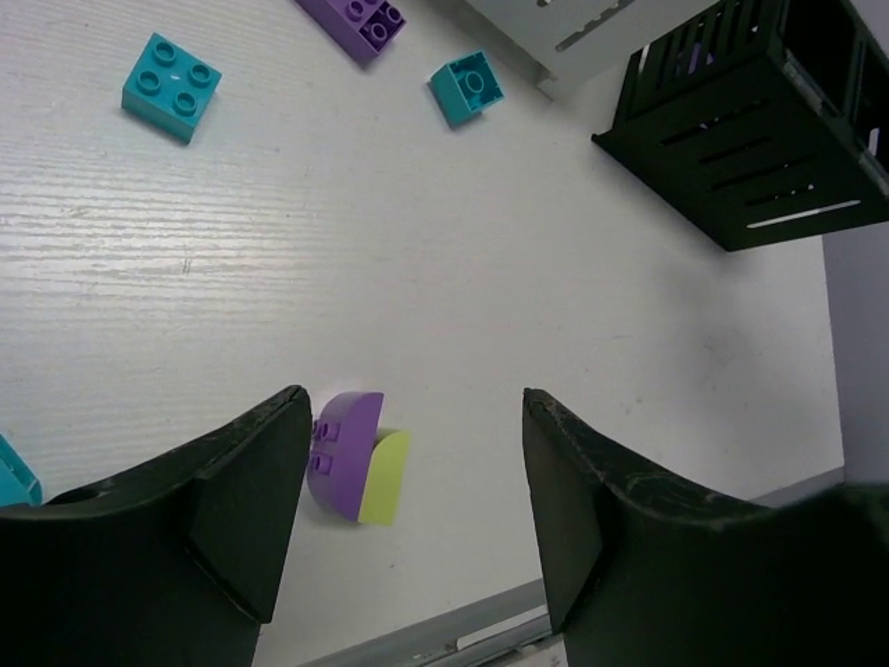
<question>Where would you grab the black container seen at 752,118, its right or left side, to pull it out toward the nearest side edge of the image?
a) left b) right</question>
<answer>b)</answer>
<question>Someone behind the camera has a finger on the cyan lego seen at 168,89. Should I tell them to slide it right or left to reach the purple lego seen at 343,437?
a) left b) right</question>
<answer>b)</answer>
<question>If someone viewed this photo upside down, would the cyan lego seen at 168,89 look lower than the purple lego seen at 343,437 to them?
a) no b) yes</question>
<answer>b)</answer>
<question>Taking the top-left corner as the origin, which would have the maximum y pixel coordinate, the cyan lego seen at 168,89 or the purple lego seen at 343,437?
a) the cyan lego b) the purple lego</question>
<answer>b)</answer>
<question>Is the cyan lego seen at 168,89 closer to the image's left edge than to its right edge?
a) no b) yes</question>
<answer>b)</answer>
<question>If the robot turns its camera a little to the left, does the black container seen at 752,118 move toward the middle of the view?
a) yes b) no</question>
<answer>b)</answer>
